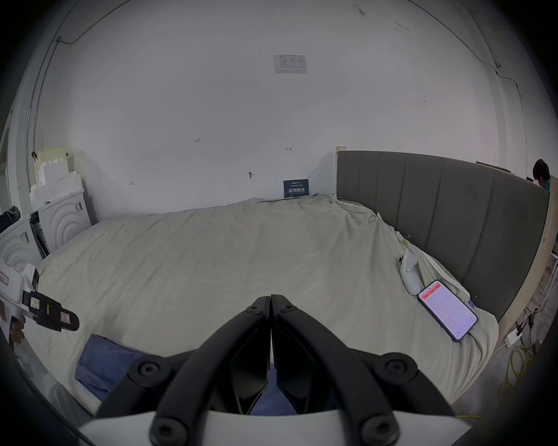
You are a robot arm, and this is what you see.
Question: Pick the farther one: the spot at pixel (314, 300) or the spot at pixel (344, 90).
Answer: Comparing the spot at pixel (314, 300) with the spot at pixel (344, 90), the object at greater depth is the spot at pixel (344, 90).

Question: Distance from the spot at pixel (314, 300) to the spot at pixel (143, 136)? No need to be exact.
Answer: The spot at pixel (143, 136) and the spot at pixel (314, 300) sit about 1469 millimeters from each other.

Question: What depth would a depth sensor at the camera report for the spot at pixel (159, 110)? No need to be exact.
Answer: From the lens, the spot at pixel (159, 110) is about 874 millimeters away.

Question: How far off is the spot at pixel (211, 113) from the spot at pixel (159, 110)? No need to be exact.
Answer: The straight-line distance between the spot at pixel (159, 110) and the spot at pixel (211, 113) is 418 millimeters.

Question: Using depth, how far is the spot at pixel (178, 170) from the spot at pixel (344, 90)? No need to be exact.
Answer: The spot at pixel (178, 170) and the spot at pixel (344, 90) sit about 1328 millimeters from each other.

